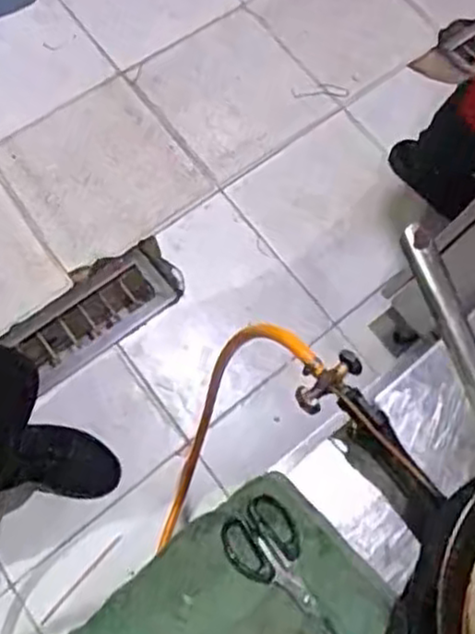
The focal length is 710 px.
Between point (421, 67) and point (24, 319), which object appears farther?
point (421, 67)

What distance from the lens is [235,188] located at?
65.50 inches

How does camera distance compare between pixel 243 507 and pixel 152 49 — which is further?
pixel 152 49

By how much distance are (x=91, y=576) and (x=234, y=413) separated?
1.312ft

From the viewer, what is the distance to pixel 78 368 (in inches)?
59.91

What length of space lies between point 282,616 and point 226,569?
0.07m

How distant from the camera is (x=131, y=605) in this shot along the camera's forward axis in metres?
0.78

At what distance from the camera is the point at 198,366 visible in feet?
5.02

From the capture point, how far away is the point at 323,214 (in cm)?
168.1

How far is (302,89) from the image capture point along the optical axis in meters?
1.81

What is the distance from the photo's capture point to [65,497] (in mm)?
1399

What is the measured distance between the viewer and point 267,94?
179.4 centimetres

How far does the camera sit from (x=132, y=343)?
155.2 cm

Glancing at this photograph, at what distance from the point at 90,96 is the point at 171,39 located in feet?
0.99

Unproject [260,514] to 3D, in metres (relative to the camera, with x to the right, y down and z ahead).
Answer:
(0.023, 0.204, 0.805)

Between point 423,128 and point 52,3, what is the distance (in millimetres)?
1030

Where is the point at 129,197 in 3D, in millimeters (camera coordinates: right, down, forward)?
(-255, -282, 1634)

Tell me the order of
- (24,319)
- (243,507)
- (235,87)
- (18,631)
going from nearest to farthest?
(243,507) < (18,631) < (24,319) < (235,87)

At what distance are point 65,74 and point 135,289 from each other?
1.971ft

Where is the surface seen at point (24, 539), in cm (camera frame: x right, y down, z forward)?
(-39.5, 39.9, 137.4)

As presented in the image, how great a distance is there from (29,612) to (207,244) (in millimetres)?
799

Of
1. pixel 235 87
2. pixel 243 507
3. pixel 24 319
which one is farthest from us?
pixel 235 87

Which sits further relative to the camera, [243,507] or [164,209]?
[164,209]
